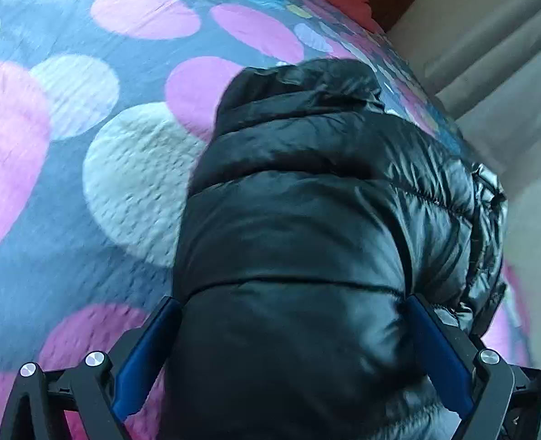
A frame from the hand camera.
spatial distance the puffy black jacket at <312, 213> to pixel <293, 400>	63 mm
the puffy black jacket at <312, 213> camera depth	98 mm
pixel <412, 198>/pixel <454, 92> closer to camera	Pixel <412, 198>
